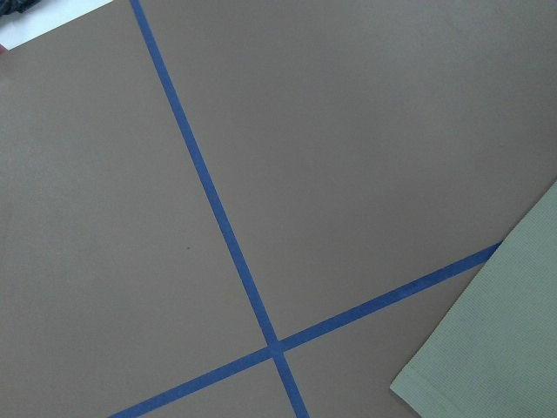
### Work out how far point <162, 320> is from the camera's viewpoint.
About 36.3 cm.

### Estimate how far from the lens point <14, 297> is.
The depth is 38.2 cm.

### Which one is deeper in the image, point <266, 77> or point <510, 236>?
It's point <266, 77>.

